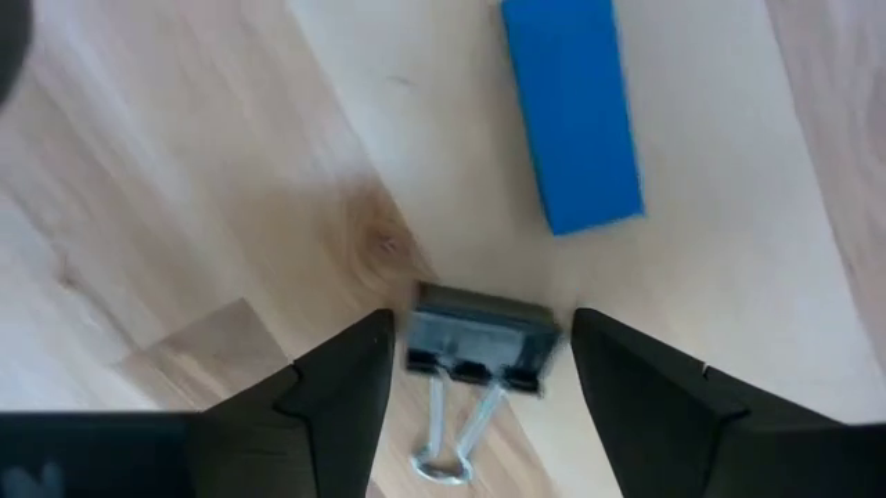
Give the coordinates of the blue eraser relative to where the fingertips meet when the gripper is closed, in cm, camera axes x right, y down, z forward.

(1.6, -4.8, -1.7)

camera frame (x right, y down, z forward): where is the black binder clip relative to the fingertip point, in cm?

(-0.2, 0.2, -0.5)

